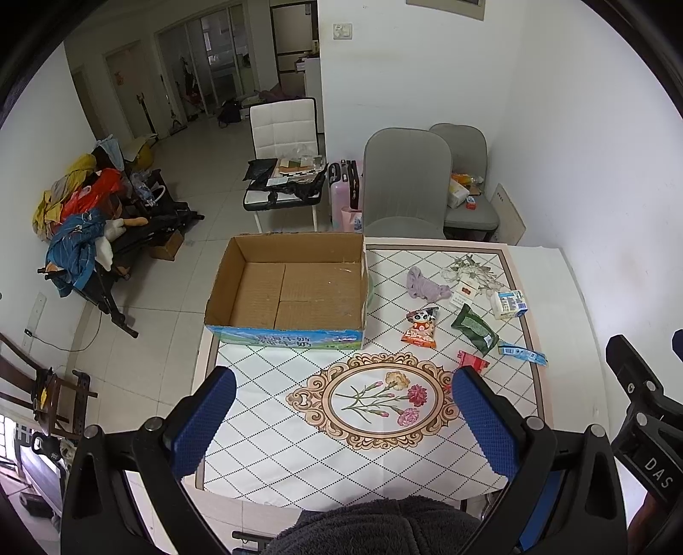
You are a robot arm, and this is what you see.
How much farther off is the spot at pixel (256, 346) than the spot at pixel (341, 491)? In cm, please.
Roughly 17.0 centimeters.
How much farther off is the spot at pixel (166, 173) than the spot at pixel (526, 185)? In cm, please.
Roughly 146.8 centimeters.
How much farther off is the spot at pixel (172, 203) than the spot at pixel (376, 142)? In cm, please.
Roughly 75.9 centimeters.
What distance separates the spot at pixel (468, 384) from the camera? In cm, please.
Roughly 10.2 centimeters.
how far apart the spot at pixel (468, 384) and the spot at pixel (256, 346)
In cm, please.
Roughly 55.2 centimeters.
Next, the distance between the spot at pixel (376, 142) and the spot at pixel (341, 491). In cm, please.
Roughly 112.0 centimeters.
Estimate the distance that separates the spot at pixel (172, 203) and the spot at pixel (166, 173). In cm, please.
Roughly 129.8 centimeters.
